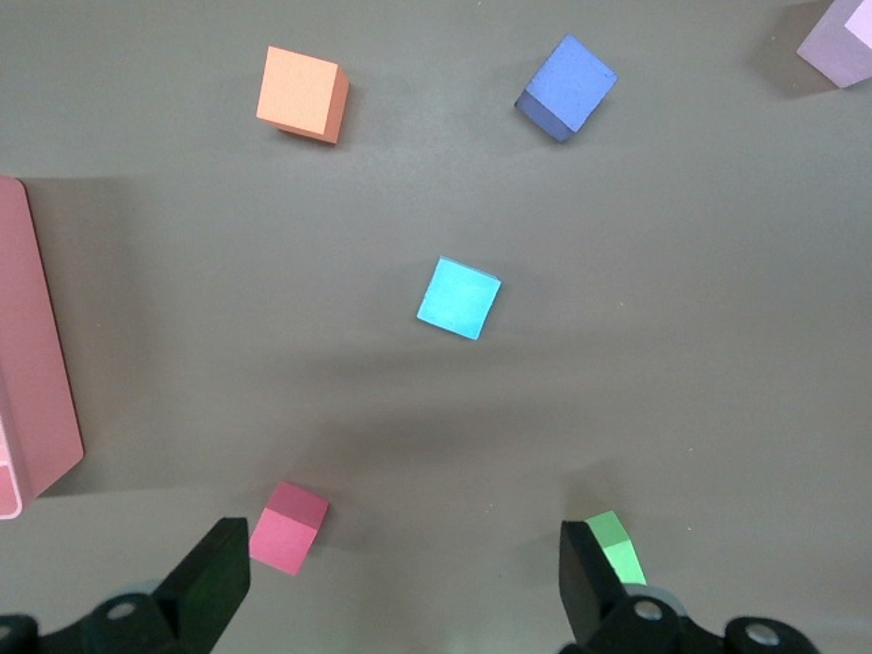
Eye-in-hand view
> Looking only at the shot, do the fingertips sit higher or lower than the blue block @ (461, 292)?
lower
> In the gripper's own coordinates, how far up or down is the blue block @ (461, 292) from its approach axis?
up 71 mm
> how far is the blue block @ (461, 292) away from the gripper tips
340 mm
